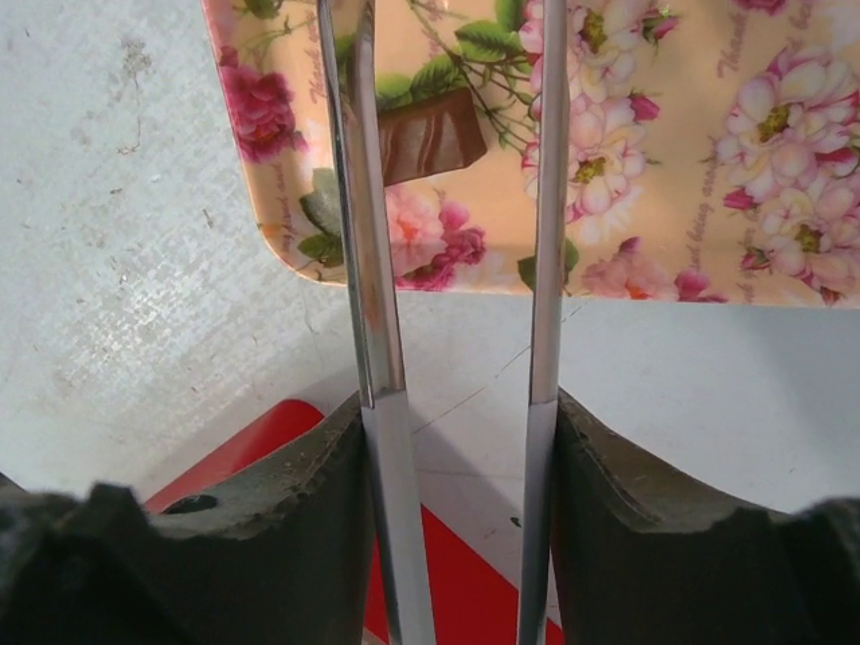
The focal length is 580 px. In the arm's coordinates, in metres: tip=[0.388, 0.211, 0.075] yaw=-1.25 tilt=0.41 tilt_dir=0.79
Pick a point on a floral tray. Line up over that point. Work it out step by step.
Floral tray: pixel (798, 128)
Where the gripper would land: (489, 303)
Gap right in the image ≈ 0.084 m
Gap up in the image ≈ 0.055 m
Image right, in the arm's axes = (cos(yaw), sin(yaw)) = (cos(-1.25), sin(-1.25)) = (0.315, -0.949)
Image up, in the arm's axes = (-sin(yaw), cos(yaw)) = (0.949, 0.315)
Move = gap right · image right + gap up · image up = 0.084 · (0.315, -0.949) + 0.055 · (0.949, 0.315) = (0.079, -0.062) m
Target = tip + move = (0.388, 0.211) + (0.079, -0.062) = (0.467, 0.149) m
Distance to move = √(0.079² + (-0.062)²) = 0.100 m
Lined up before the move (within 0.02 m)? 0.100 ≥ 0.02, so no
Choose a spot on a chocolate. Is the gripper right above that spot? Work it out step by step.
Chocolate: pixel (430, 137)
Where the gripper would land: (489, 303)
Gap right in the image ≈ -0.018 m
Gap up in the image ≈ 0.053 m
Image right, in the arm's axes = (cos(yaw), sin(yaw)) = (cos(-1.25), sin(-1.25)) = (0.315, -0.949)
Image up, in the arm's axes = (-sin(yaw), cos(yaw)) = (0.949, 0.315)
Move = gap right · image right + gap up · image up = -0.018 · (0.315, -0.949) + 0.053 · (0.949, 0.315) = (0.045, 0.034) m
Target = tip + move = (0.388, 0.211) + (0.045, 0.034) = (0.433, 0.245) m
Distance to move = √(0.045² + 0.034²) = 0.056 m
Lined up (within 0.02 m)? 0.056 ≥ 0.02, so no
